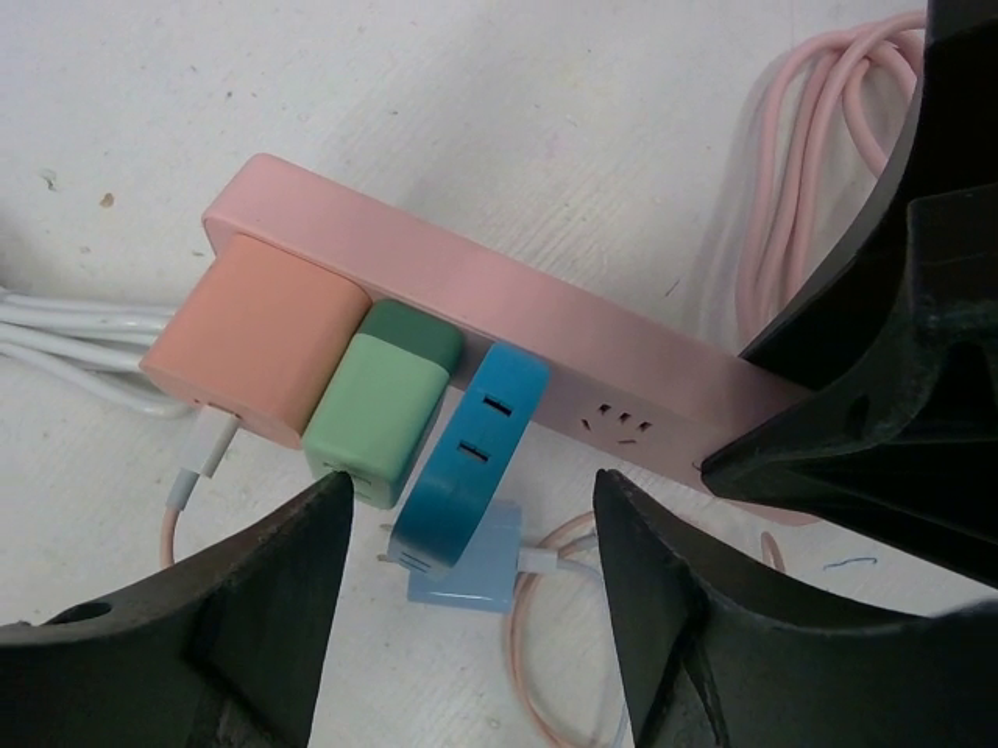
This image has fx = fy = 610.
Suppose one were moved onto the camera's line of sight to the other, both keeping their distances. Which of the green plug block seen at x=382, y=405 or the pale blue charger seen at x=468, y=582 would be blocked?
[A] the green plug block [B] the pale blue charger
B
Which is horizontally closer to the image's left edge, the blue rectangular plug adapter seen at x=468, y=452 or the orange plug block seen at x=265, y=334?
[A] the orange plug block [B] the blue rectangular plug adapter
A
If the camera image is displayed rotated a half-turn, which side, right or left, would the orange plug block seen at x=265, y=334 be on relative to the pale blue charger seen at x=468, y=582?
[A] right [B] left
A
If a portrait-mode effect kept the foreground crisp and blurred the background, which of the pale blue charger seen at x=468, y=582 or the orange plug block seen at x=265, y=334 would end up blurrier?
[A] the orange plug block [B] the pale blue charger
B
